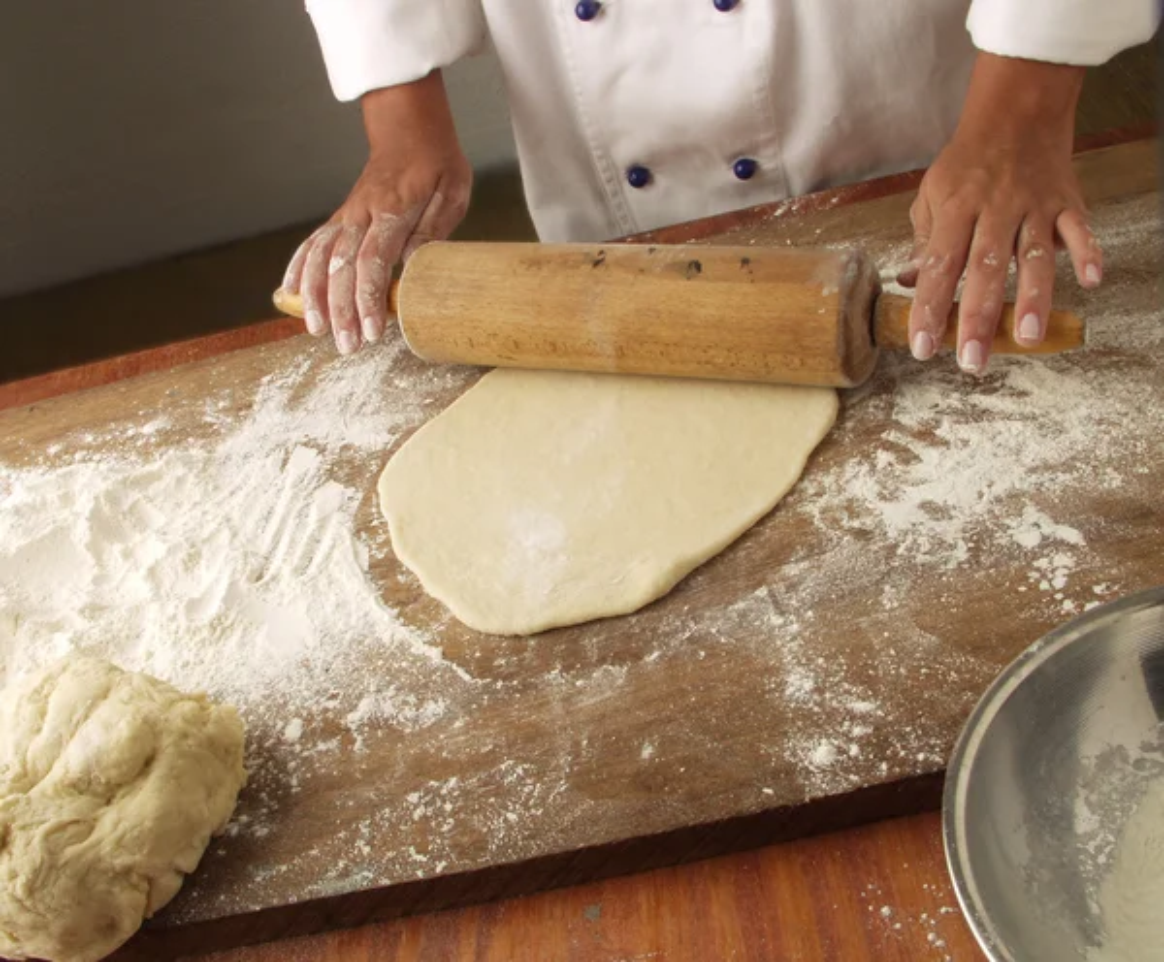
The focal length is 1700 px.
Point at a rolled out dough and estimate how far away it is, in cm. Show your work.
Location: (588, 487)
Edge pixels: (394, 538), (829, 425)
Size in the image = sqrt((829 - 394)^2 + (538 - 425)^2) = 449 px
Real size ≈ 24.5 cm
Distance = focal length * real size / size in the image = 1700 * 24.5 / 449 = 92.8 cm
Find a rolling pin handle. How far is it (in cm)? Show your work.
Location: (1003, 336)
Edge pixels: (873, 322), (1085, 338)
Size in the image = sqrt((1085 - 873)^2 + (338 - 322)^2) = 213 px
Real size ≈ 11.3 cm
Distance = focal length * real size / size in the image = 1700 * 11.3 / 213 = 90.2 cm
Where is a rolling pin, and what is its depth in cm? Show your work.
Location: (660, 311)
Edge pixels: (276, 293), (1079, 328)
Size in the image = sqrt((1079 - 276)^2 + (328 - 293)^2) = 804 px
Real size ≈ 44.2 cm
Distance = focal length * real size / size in the image = 1700 * 44.2 / 804 = 93.5 cm
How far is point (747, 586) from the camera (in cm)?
87.0
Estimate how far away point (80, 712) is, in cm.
81.4
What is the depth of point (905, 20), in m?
1.03
